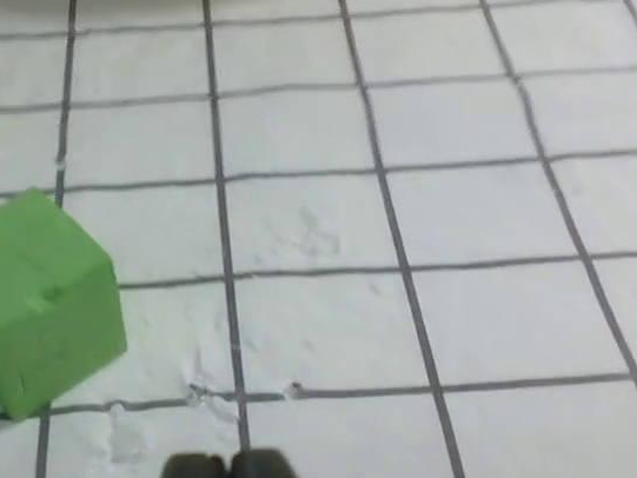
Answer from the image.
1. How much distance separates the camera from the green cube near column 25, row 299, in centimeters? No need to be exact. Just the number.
23
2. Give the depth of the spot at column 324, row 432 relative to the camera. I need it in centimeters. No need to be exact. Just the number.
26
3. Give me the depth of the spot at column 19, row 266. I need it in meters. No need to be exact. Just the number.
0.24
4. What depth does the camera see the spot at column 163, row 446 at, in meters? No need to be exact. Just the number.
0.25
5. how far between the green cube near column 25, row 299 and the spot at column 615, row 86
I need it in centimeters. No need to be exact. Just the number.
21
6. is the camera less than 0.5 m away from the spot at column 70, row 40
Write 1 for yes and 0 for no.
1
